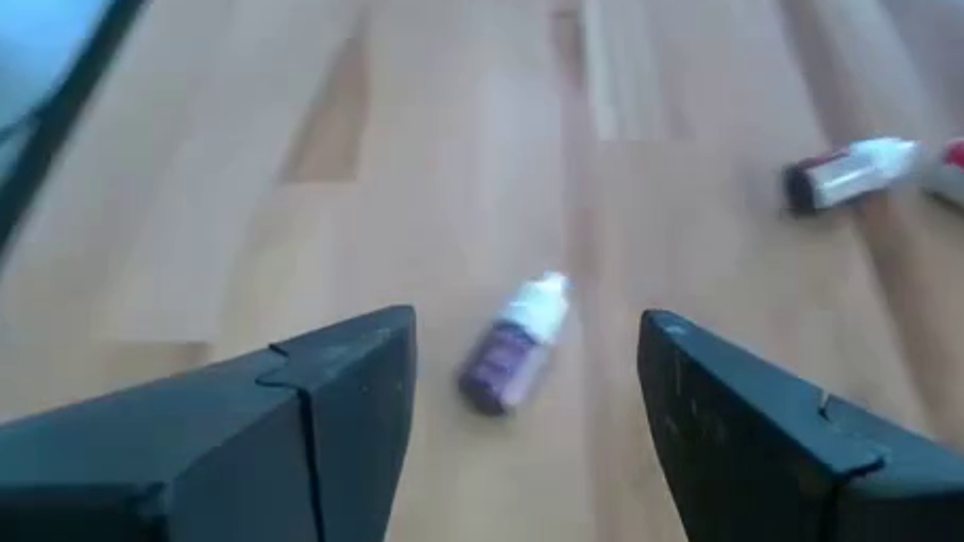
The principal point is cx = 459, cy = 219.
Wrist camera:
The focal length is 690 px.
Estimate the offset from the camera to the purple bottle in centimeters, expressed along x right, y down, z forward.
(1.1, 4.2, 20.1)
